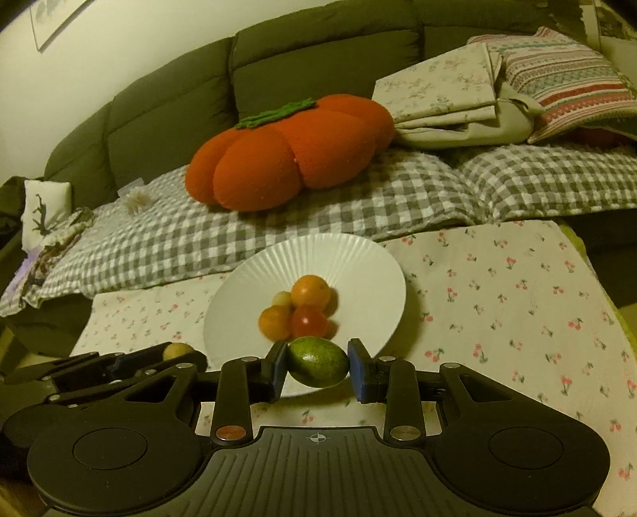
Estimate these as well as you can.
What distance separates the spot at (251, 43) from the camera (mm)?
about 706 mm
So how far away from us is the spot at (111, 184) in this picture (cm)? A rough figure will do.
about 94 cm
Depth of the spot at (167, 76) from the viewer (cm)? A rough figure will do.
about 77 cm
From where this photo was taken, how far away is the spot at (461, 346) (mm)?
about 240 mm
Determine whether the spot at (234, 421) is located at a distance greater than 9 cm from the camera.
nope
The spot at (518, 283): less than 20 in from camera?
yep
